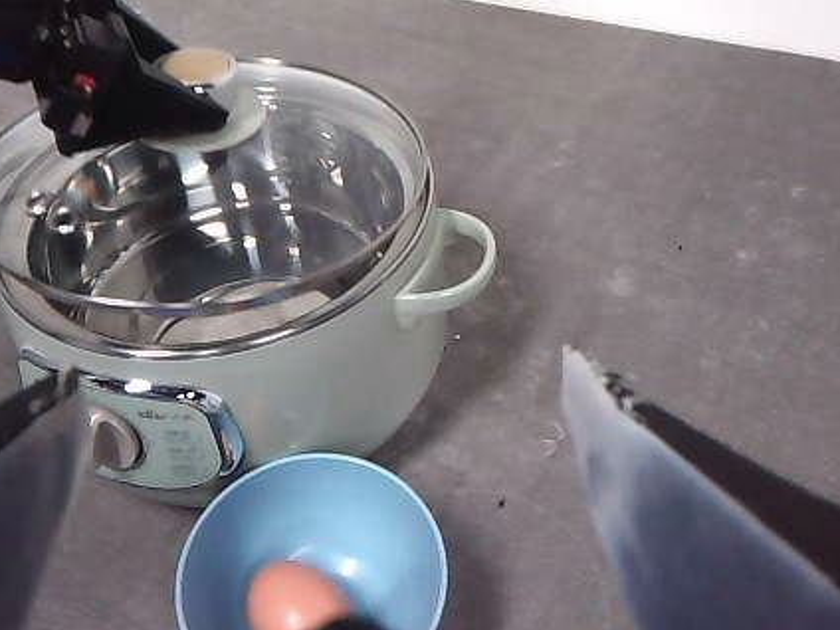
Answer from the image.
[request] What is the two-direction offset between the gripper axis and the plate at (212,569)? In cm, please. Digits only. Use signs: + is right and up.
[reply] (-5.5, -23.1)
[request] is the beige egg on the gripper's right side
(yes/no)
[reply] no
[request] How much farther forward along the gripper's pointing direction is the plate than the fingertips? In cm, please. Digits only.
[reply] 21.3
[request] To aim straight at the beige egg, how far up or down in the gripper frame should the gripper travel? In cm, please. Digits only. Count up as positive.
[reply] -23.2
